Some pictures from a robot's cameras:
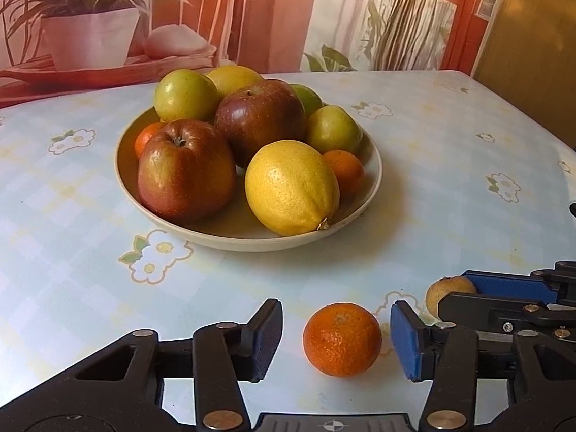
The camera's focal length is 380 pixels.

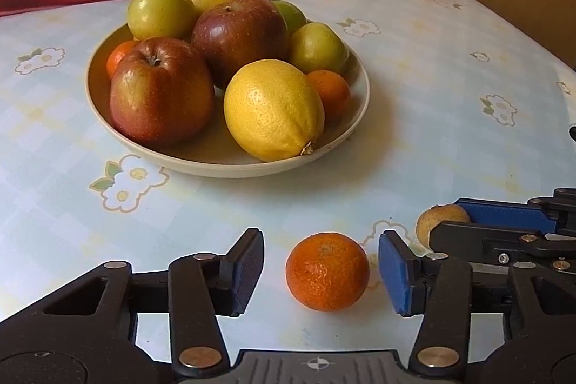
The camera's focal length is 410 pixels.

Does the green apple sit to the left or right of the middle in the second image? left
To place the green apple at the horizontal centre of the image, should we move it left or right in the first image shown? right
